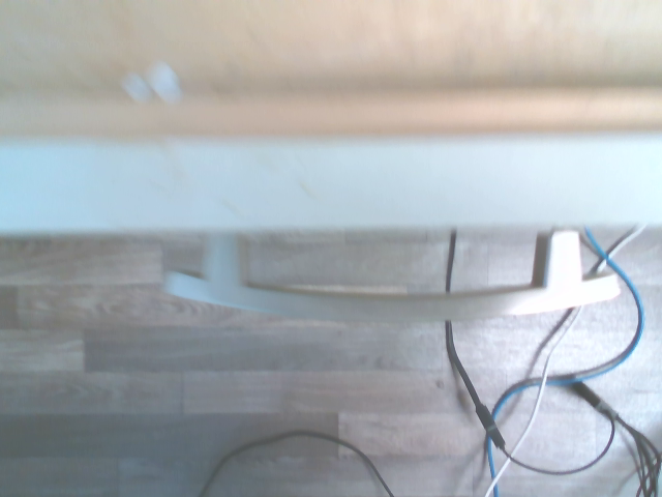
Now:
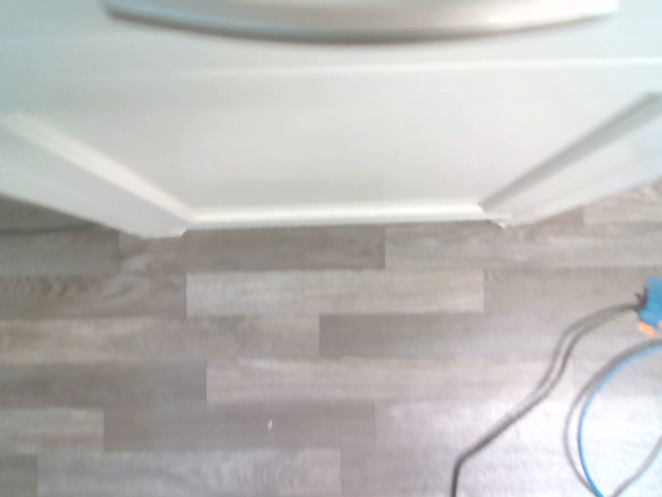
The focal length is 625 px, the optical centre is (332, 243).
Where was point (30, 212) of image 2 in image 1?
out of view
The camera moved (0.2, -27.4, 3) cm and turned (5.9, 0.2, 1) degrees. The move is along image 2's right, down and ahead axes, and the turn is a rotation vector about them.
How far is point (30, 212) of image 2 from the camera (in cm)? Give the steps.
Match in image 1: out of view, so can't triangulate
Estimated depth ≈ 93.3 cm
